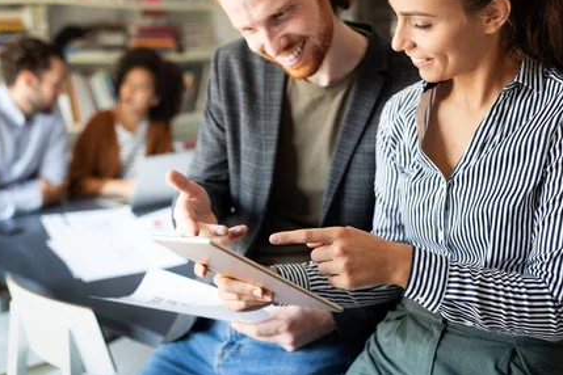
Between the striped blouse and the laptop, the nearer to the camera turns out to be the striped blouse.
